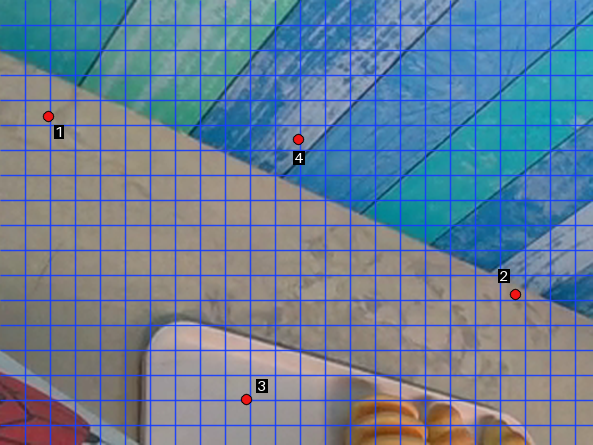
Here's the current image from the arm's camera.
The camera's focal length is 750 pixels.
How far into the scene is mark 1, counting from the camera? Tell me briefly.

Measured from the camera, mark 1 is 51.6cm away.

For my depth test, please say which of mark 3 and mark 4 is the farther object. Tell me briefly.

When mark 3 and mark 4 are compared by camera distance, the farther is mark 4.

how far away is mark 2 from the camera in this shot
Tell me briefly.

Mark 2 lies at roughly 80.2cm from the camera.

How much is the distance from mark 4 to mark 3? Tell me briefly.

Between mark 4 and mark 3, the distance is 24.6cm.

